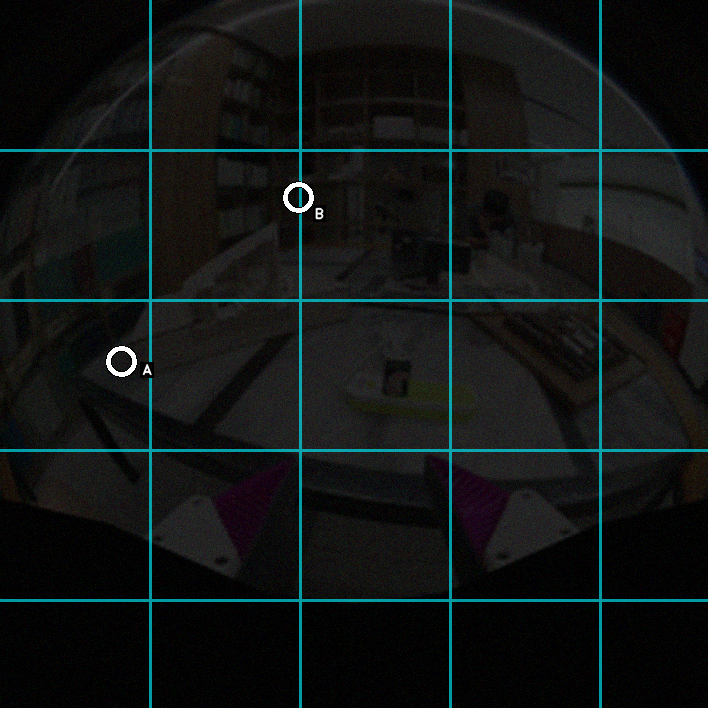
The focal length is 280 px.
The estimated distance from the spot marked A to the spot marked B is 364.9 centimeters.
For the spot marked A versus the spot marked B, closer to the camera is the spot marked A.
